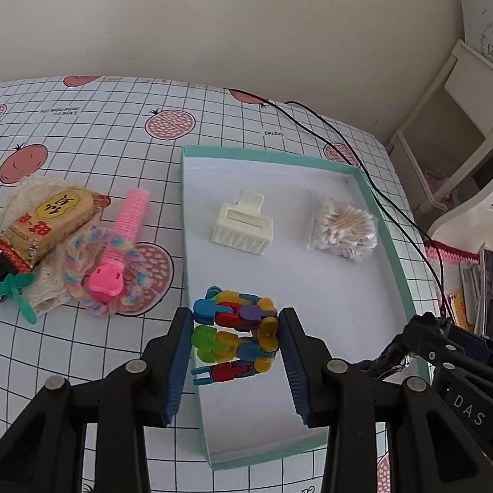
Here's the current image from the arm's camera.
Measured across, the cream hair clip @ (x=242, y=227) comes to 5cm.
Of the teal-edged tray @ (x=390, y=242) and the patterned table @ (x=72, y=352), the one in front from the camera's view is the patterned table.
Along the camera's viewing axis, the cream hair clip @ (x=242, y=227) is 23cm out.
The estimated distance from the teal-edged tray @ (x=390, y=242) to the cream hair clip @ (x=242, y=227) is 18cm.
